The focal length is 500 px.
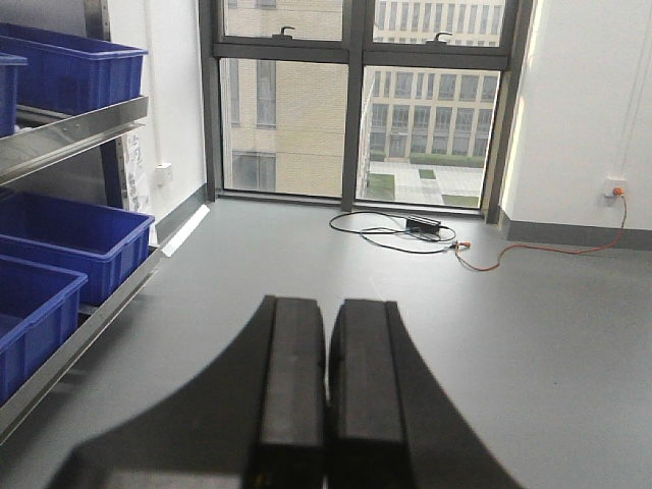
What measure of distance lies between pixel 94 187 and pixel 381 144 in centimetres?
159.8

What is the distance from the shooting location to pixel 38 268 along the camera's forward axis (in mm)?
1245

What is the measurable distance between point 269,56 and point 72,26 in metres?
1.32

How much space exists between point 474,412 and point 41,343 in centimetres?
110.6

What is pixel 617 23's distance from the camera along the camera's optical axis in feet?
7.29

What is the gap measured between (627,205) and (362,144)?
136.6cm

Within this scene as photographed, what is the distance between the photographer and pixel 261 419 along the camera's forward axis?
0.07 metres

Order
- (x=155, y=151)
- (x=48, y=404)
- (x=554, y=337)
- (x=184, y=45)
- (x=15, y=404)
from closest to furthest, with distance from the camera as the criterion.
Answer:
1. (x=15, y=404)
2. (x=48, y=404)
3. (x=554, y=337)
4. (x=155, y=151)
5. (x=184, y=45)

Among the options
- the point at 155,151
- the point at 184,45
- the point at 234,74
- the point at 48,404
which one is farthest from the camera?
the point at 234,74

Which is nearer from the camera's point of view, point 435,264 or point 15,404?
point 15,404

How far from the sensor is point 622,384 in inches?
59.54

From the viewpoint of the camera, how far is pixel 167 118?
2.35m

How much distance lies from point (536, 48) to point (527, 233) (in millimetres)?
901

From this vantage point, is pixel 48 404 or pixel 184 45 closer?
pixel 48 404

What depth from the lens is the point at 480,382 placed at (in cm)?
149.8

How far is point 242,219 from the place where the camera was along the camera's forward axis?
8.872 feet

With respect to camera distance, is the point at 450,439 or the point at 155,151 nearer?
the point at 450,439

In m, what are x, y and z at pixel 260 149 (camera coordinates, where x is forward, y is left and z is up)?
(2.979, 0.346, 0.423)

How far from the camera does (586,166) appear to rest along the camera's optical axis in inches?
95.54

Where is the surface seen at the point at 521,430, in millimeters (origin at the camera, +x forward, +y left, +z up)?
(1320, -531, -553)

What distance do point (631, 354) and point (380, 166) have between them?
1.60 m

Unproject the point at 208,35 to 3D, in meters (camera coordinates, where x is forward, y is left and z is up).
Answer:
(2.720, 0.598, 1.003)

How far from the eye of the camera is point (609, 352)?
5.473 ft
